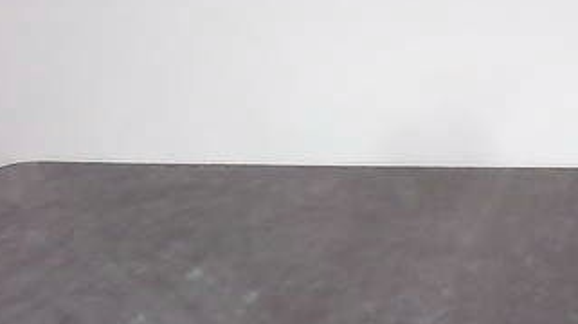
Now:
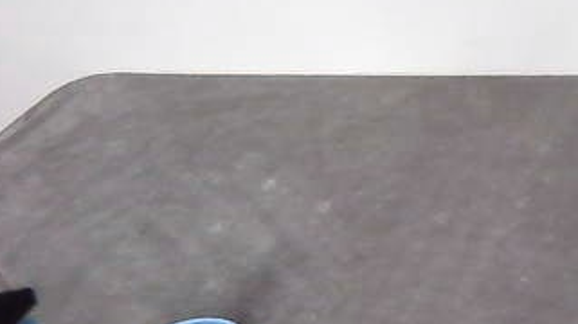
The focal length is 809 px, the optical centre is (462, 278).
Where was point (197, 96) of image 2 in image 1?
[123, 185]
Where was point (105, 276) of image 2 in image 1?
out of view
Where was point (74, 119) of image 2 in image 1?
out of view
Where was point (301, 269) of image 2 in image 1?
out of view
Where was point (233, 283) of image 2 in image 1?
out of view
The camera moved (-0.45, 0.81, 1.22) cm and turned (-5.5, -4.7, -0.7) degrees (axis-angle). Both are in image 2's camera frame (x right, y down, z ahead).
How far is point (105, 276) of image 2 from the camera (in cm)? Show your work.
Same point in image 1: out of view, so can't triangulate
Depth ≈ 69.3 cm
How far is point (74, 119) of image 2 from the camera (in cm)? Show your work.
Same point in image 1: out of view, so can't triangulate
Depth ≈ 93.0 cm
